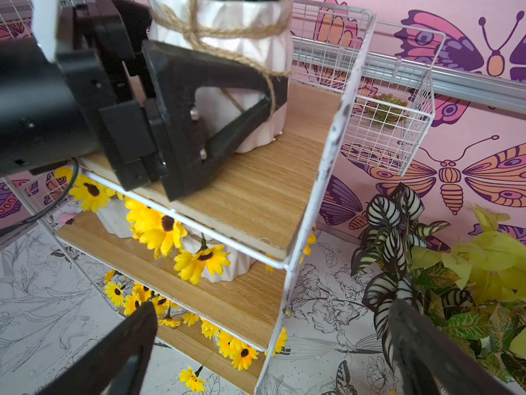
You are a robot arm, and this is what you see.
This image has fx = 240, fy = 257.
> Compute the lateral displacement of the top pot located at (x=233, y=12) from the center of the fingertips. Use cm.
Centering the tool tip on the top pot located at (x=233, y=12) calls for a sideways translation of 1.9 cm to the left.
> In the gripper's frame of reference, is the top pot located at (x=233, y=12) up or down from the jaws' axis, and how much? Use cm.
The gripper's vertical error to the top pot located at (x=233, y=12), expressed in its own frame, is 10.3 cm up.
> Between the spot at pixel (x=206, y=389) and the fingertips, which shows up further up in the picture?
In the picture, the fingertips appear further up.
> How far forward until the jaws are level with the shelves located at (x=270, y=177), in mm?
Ignoring sideways offset, the shelves located at (x=270, y=177) is ahead of the fingertips along the tool axis by 72 mm.
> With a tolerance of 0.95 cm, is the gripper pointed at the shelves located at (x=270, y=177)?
No
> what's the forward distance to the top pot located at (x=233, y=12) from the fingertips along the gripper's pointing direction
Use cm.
For the fingertips to be even with the top pot located at (x=233, y=12), the arm must advance 6.6 cm.
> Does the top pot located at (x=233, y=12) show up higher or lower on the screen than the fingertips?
The top pot located at (x=233, y=12) is higher in the picture.
